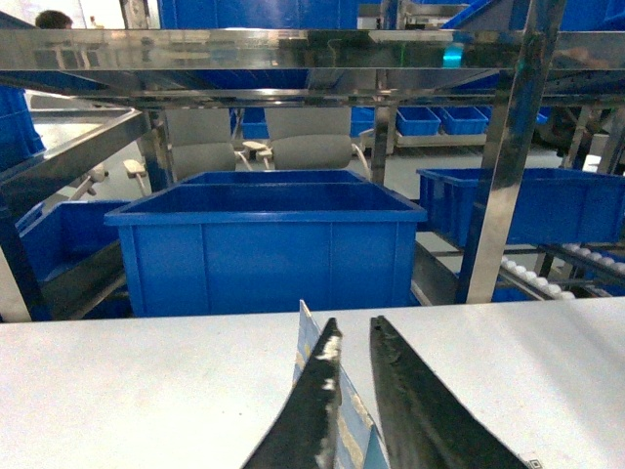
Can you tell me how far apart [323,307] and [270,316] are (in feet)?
0.388

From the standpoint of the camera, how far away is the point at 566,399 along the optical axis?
41.4 centimetres

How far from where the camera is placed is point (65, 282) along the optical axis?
0.677m

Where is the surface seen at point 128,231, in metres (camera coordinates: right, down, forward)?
(-0.279, -0.019, 0.564)

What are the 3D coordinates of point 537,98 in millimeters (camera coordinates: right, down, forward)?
(248, -168, 446)

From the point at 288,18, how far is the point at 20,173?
51.1 cm

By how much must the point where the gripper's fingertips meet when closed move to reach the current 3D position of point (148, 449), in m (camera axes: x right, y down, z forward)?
(-0.174, 0.174, 0.271)

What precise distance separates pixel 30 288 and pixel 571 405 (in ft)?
2.320

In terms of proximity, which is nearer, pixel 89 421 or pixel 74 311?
pixel 89 421

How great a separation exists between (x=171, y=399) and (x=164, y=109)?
0.895 meters

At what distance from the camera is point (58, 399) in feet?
1.401

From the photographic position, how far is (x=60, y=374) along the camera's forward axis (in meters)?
0.459

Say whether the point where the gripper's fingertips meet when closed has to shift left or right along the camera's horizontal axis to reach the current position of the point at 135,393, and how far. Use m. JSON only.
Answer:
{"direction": "left", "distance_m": 0.216}

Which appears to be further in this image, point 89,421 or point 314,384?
point 89,421

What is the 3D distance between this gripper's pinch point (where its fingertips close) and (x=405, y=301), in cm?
56.0

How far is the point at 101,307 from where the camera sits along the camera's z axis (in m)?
0.747

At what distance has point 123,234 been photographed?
1.859 feet

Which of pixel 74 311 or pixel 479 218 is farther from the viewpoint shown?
pixel 74 311

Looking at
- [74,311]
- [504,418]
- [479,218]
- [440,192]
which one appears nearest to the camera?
[504,418]

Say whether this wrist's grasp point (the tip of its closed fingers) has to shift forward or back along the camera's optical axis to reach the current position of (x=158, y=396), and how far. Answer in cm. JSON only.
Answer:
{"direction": "forward", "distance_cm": 32.8}

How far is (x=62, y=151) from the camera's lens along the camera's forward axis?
2.439 feet

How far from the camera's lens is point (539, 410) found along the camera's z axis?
401 millimetres

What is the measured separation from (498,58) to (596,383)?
374mm

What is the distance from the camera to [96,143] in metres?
0.845

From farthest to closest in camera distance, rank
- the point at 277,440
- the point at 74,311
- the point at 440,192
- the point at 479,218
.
1. the point at 440,192
2. the point at 74,311
3. the point at 479,218
4. the point at 277,440

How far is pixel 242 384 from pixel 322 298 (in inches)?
8.54

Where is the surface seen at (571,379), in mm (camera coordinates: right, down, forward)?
(281, 153, 437)
